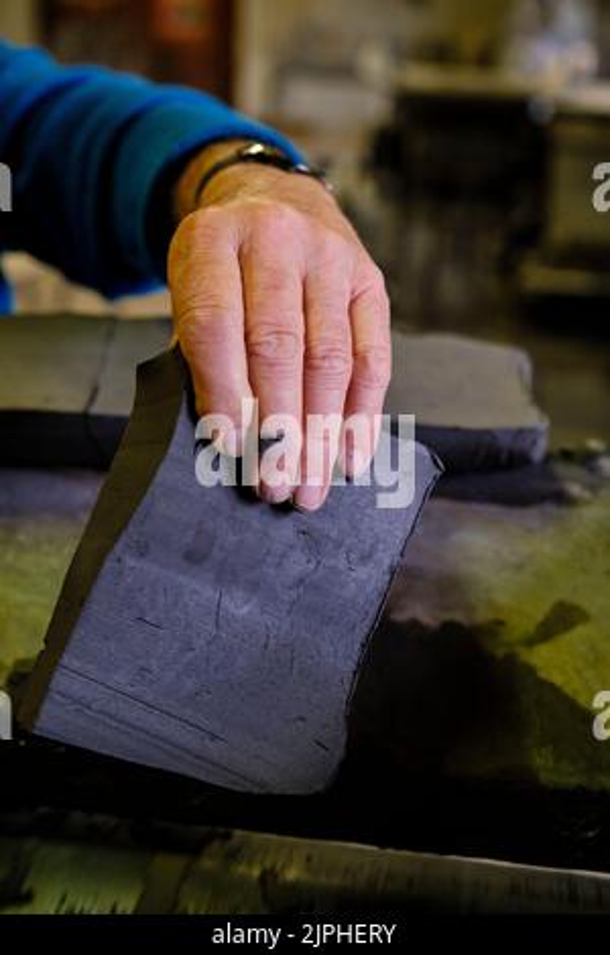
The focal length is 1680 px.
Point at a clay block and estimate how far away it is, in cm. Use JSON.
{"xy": [214, 614], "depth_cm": 84.7}
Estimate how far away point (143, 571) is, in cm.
83.4
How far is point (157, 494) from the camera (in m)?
0.833
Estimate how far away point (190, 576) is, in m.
0.842
